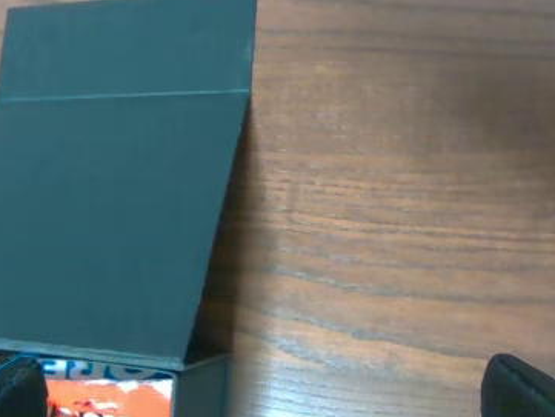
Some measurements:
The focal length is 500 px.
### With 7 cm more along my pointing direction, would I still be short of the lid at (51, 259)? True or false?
true

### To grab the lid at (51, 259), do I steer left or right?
left

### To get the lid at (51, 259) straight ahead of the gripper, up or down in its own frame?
down

